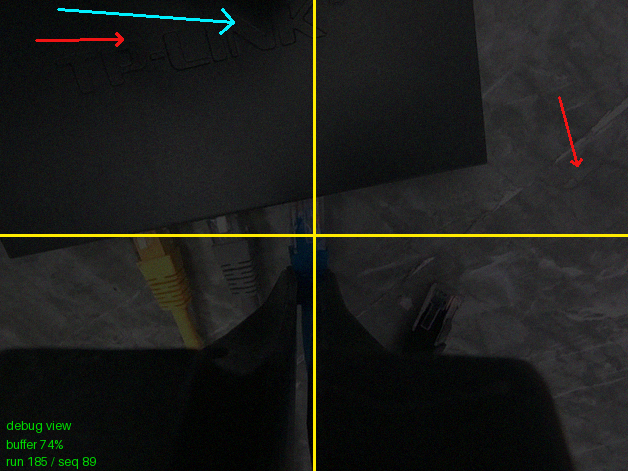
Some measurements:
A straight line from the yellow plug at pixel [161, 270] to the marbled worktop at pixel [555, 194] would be 14.6 centimetres long.
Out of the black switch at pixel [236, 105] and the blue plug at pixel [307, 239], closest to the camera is the black switch.
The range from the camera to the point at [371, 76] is 10.9 centimetres.
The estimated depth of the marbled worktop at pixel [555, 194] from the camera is 14.2 centimetres.
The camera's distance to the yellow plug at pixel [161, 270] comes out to 14.0 centimetres.
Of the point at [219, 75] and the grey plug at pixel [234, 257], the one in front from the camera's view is the point at [219, 75].
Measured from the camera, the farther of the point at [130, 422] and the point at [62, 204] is the point at [62, 204].
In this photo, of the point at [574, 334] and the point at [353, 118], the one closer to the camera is the point at [353, 118].
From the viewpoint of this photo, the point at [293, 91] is 11.2 centimetres away.
